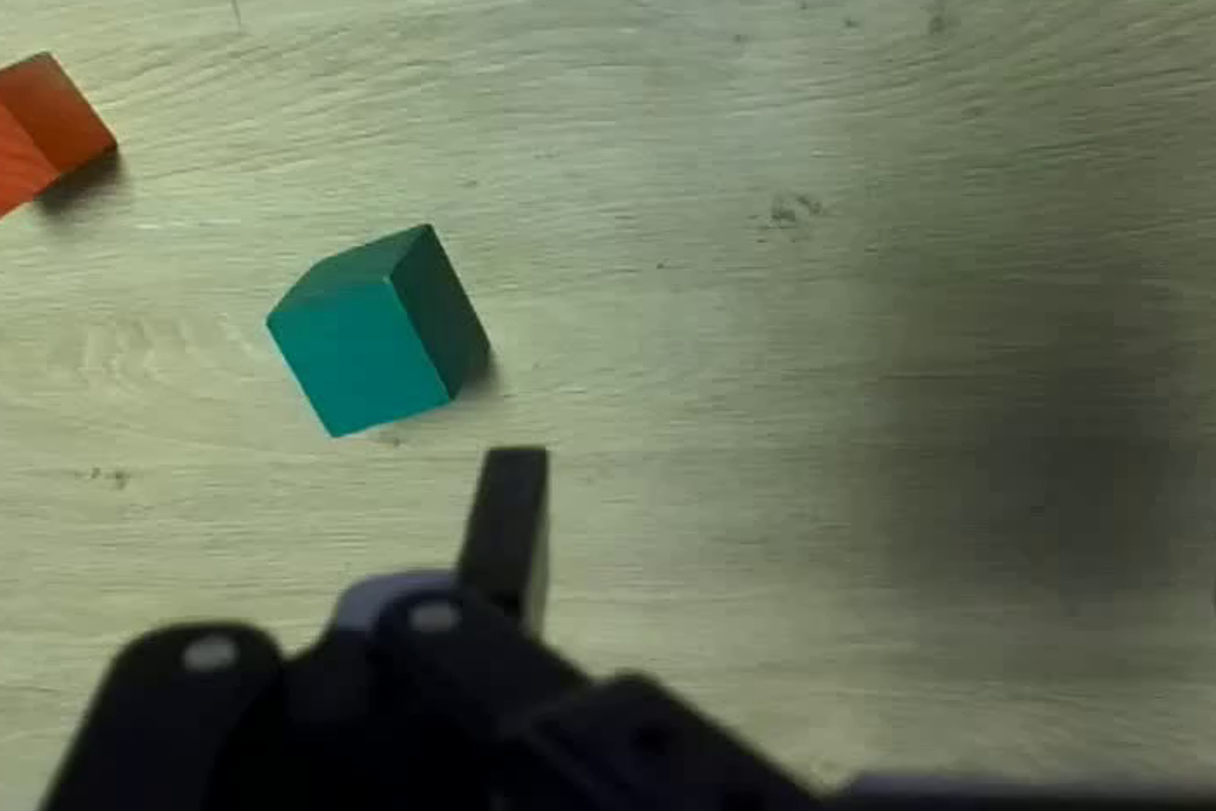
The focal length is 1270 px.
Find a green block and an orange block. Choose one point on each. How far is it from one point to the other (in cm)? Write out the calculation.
Green block: pixel (373, 323), depth ≈ 41.9 cm
Orange block: pixel (18, 132), depth ≈ 41.9 cm
Offset across the image ≈ 13.2 cm
Depth offset = 41.9 − 41.9 = 0.0 cm
Straight-line distance = √(offset across the image² + depth offset²) = √(13.2² + 0.0²) = 13.2 cm
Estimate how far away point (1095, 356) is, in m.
0.441
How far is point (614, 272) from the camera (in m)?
0.452
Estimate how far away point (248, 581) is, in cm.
54.2
